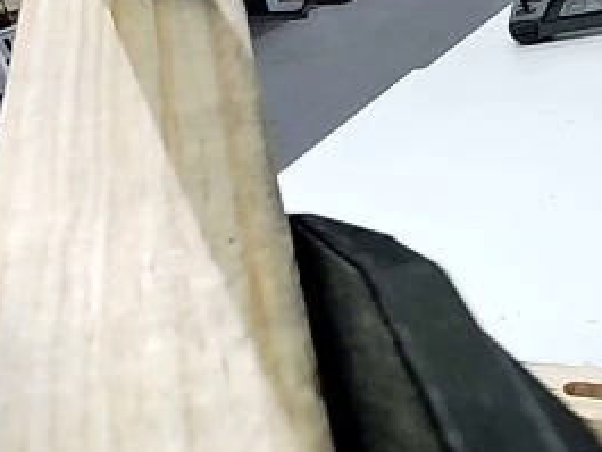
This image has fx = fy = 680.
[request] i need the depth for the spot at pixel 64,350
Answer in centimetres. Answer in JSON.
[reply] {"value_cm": 7.5}
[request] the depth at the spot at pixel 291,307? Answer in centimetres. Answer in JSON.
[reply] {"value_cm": 7.9}
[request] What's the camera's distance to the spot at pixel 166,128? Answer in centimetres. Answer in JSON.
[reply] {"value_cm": 9.5}
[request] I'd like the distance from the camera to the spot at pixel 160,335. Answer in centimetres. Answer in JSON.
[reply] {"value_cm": 7.6}
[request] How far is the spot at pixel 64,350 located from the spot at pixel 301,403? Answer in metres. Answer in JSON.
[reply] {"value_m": 0.027}
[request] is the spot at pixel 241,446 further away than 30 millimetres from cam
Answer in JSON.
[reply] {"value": true}
